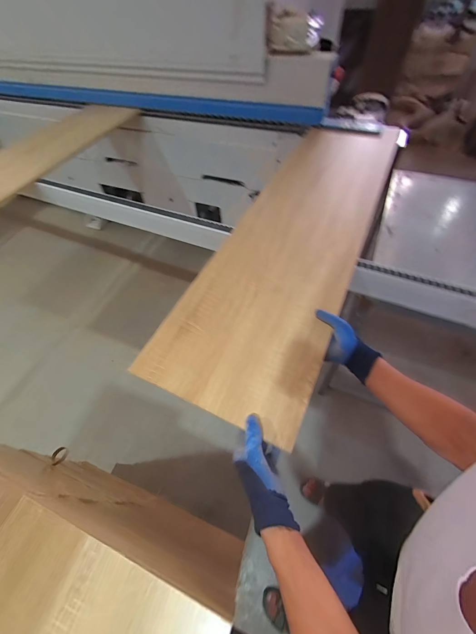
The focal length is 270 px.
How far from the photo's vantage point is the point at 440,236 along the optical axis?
1.03 meters

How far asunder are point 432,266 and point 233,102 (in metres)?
1.17

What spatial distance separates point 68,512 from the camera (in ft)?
1.47

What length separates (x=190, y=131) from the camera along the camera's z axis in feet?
4.66

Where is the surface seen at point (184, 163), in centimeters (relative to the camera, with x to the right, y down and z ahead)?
(-33.2, -94.7, 163.8)

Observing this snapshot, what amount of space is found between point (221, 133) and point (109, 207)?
0.76 meters

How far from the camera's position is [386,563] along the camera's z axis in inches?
18.79

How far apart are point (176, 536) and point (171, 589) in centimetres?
37.3

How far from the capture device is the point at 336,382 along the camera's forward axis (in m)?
1.27

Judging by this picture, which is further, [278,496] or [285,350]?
[285,350]

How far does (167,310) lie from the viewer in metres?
2.00

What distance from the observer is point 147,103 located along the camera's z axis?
1373mm

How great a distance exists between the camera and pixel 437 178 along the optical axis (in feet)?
3.46

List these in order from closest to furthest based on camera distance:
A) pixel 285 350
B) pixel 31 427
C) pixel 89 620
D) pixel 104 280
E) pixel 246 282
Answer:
pixel 89 620 → pixel 285 350 → pixel 246 282 → pixel 31 427 → pixel 104 280

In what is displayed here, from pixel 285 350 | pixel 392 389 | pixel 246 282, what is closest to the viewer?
pixel 392 389

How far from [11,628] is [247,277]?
0.69m

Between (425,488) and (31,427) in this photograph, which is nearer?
(425,488)

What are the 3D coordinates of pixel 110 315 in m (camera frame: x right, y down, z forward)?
(-0.965, -0.009, 2.008)

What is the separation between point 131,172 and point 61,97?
550mm

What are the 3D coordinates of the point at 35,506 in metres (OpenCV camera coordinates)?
(-0.321, 0.302, 0.422)

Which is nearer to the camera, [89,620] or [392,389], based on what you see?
[89,620]

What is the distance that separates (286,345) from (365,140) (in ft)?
3.13

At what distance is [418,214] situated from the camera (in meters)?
1.00
